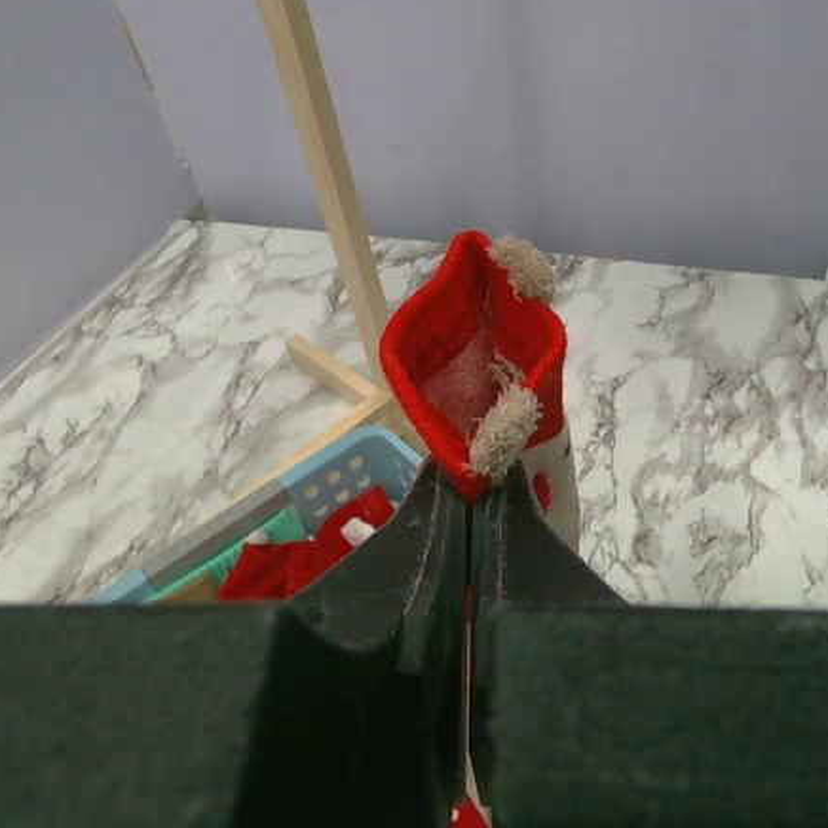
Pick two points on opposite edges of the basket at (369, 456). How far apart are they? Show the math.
Real size ≈ 16.9 cm
Opposite edges: (102, 590), (411, 449)
Apparent size = √((411 − 102)² + (590 − 449)²) = 340 px
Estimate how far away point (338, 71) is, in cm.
68.0
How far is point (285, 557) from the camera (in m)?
0.398
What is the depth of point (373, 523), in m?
0.425
